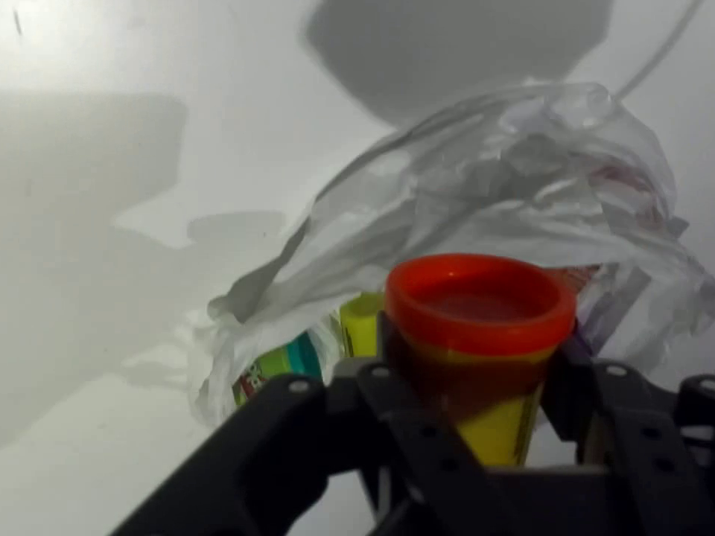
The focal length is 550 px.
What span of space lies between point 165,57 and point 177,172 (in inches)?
2.45

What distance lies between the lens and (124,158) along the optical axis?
30.0 cm

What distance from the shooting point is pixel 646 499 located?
0.255 feet

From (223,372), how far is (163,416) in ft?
0.368

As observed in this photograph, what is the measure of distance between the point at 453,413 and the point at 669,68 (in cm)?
32.7

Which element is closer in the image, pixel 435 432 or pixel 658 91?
pixel 435 432

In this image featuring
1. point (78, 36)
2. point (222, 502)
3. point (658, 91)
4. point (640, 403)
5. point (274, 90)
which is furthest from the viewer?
point (658, 91)

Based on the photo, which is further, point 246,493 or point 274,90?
point 274,90

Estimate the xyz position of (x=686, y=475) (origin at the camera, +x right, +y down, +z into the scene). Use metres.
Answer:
(0.051, 0.032, 0.084)

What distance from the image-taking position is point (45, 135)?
0.931 ft

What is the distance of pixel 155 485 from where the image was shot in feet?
1.496

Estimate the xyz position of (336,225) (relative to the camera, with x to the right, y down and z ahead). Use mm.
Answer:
(-12, -24, 316)

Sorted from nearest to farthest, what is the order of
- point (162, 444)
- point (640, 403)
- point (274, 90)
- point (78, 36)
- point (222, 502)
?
point (222, 502), point (640, 403), point (78, 36), point (274, 90), point (162, 444)

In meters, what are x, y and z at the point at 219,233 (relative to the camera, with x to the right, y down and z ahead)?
(-0.085, -0.021, 0.339)

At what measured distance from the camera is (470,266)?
6.43 inches

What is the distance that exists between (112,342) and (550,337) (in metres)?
0.314

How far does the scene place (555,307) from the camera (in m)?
0.139

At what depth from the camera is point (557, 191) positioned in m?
0.273

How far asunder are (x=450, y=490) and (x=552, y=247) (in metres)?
0.202

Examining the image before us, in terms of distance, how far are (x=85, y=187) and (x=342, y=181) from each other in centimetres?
14.3

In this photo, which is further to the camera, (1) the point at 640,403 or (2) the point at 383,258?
(2) the point at 383,258

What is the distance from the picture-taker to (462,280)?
0.533 feet

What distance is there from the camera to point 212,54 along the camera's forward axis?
281 millimetres
